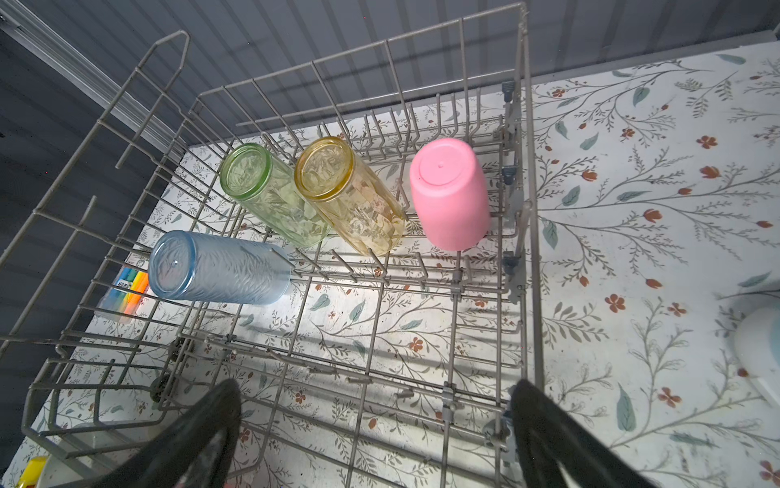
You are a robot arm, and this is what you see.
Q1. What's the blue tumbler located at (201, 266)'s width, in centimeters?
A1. Probably around 6.8 cm.

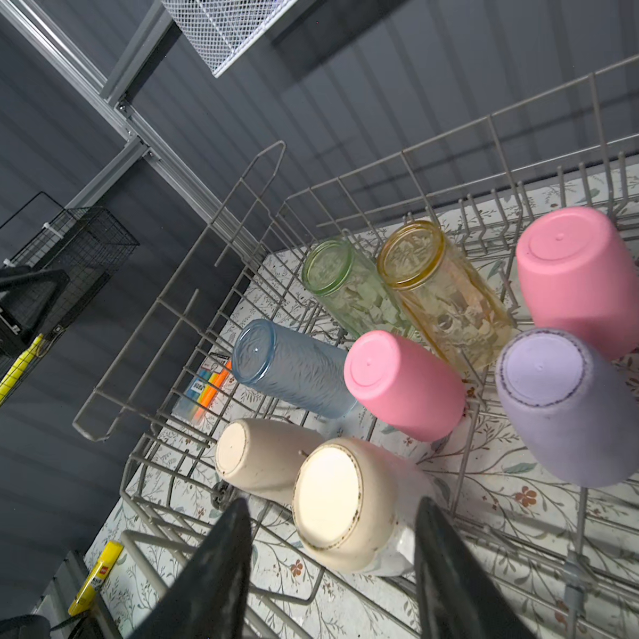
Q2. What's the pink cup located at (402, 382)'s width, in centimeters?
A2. Probably around 6.8 cm.

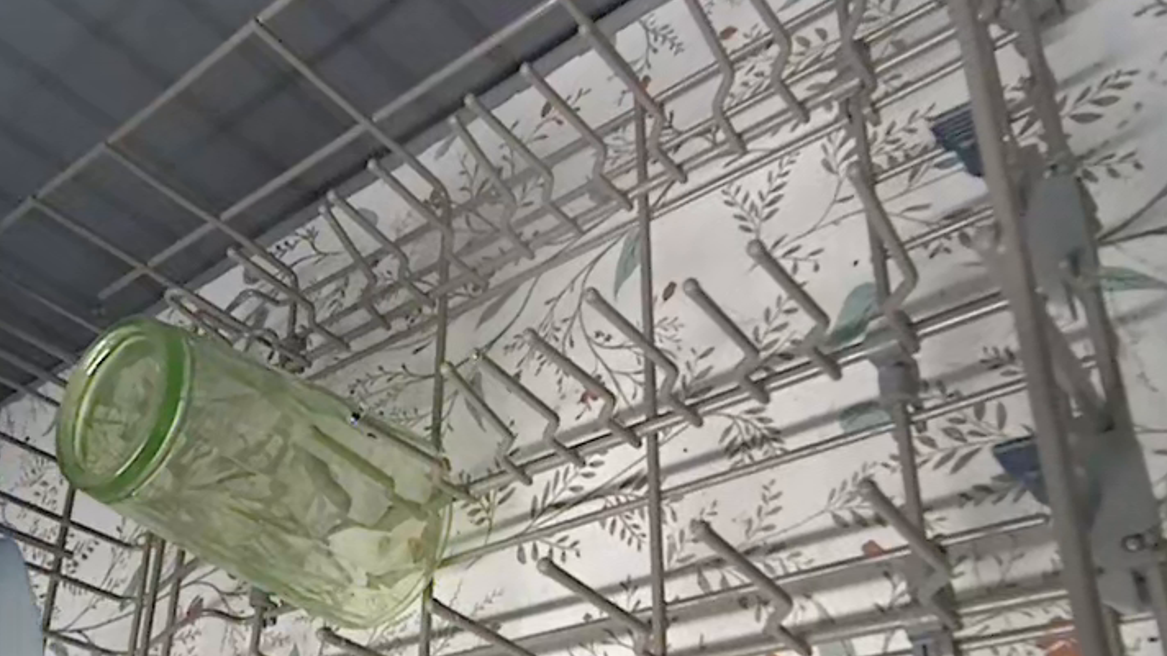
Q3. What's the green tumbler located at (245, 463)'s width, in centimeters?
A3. Probably around 6.9 cm.

